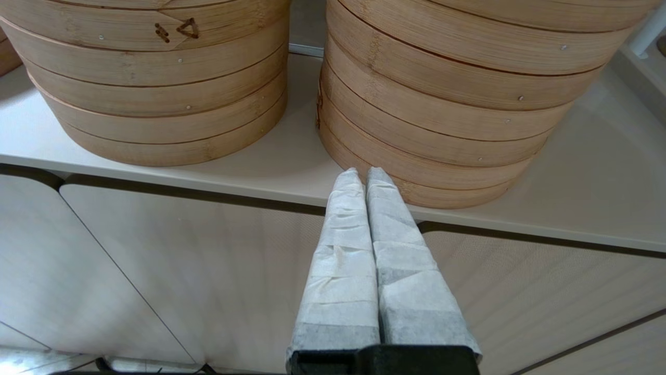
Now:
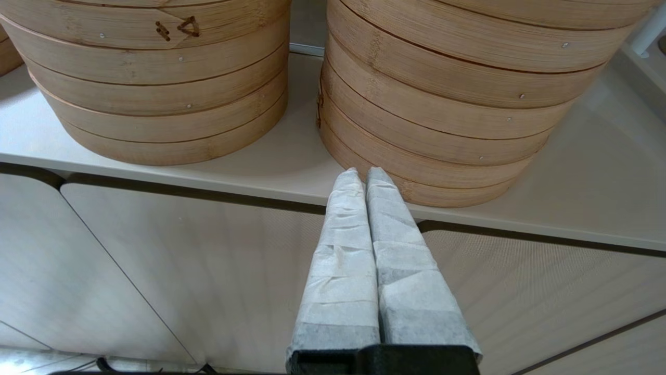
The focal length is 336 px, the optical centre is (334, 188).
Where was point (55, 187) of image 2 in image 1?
[54, 188]
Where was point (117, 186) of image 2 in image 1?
[117, 187]
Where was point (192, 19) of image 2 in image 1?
[192, 20]
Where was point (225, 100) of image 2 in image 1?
[224, 101]
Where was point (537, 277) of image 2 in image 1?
[536, 278]
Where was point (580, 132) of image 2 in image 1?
[579, 133]
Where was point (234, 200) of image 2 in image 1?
[233, 201]
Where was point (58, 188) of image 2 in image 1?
[57, 189]
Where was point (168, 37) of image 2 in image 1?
[168, 39]
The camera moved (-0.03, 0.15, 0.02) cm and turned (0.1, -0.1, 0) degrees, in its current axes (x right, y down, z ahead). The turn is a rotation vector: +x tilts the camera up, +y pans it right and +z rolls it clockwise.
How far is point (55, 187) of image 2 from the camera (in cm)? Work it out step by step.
In image 1: (54, 188)
Lens distortion: small
Without the rotation = (54, 188) rotated by (-0.1, 0.1, 0) degrees = (55, 189)
Parallax in y = 189 - 187 = 2 px, too small to triangulate
Depth by eye ≈ 34.4 cm
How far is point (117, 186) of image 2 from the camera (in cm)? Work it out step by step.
In image 1: (117, 187)
Lens distortion: small
Without the rotation = (117, 187) rotated by (-0.1, 0.1, 0) degrees = (118, 188)
Parallax in y = 188 - 186 = 2 px, too small to triangulate
Depth by eye ≈ 33.9 cm
